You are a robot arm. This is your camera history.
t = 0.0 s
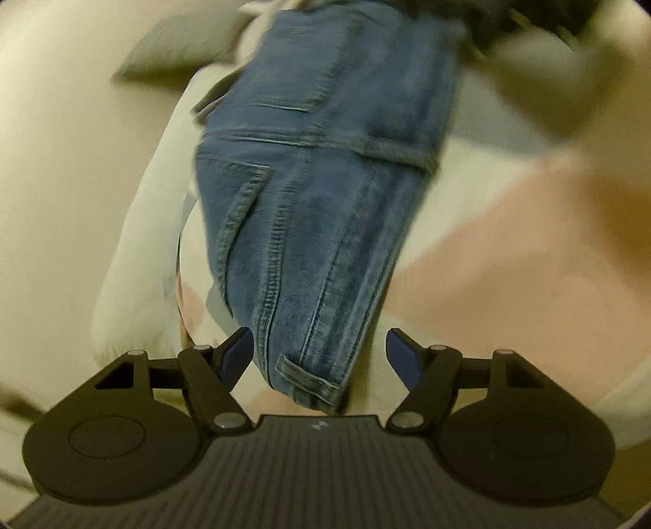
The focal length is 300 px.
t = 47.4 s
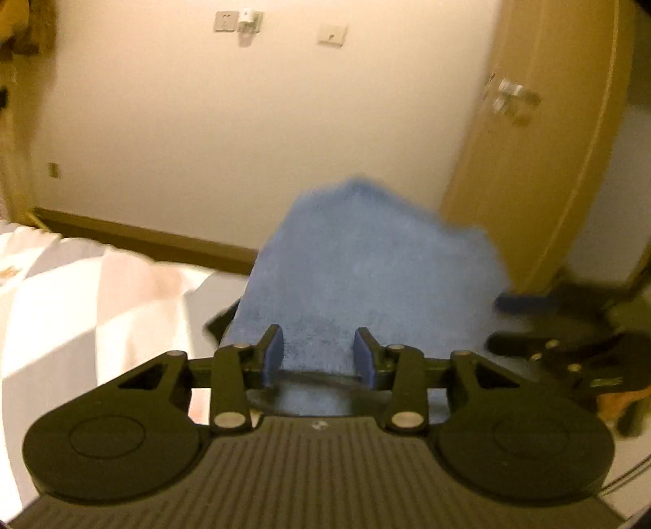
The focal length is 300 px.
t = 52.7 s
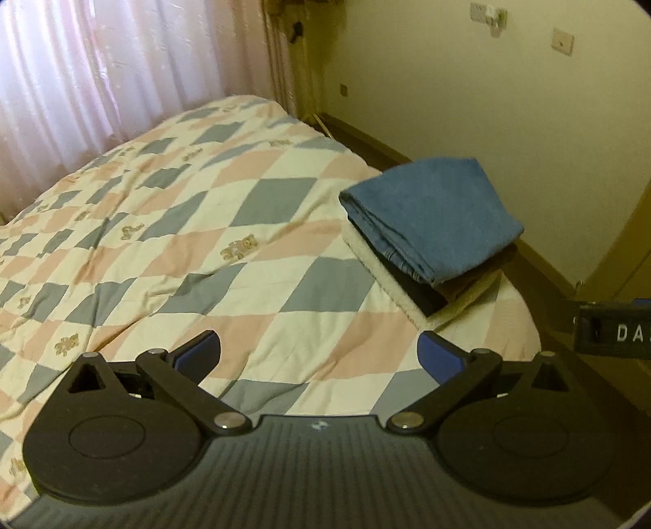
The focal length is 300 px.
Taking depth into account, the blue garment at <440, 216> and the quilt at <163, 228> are 63.3cm apart.
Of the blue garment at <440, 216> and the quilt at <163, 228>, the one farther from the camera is the quilt.
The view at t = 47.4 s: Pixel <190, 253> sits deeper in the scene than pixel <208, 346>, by 107.2cm.
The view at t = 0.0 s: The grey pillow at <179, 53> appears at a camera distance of 69.8cm.
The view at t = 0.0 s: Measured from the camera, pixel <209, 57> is 70.6cm away.
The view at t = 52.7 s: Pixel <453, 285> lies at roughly 41.9cm from the camera.
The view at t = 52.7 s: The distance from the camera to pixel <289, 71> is 179.4cm.
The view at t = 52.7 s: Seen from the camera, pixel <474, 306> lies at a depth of 49.8cm.
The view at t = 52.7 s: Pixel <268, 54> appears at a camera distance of 163.1cm.
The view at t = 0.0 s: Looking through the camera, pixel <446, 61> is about 15.9cm away.
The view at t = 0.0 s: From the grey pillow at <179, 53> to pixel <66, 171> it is 48.3cm.
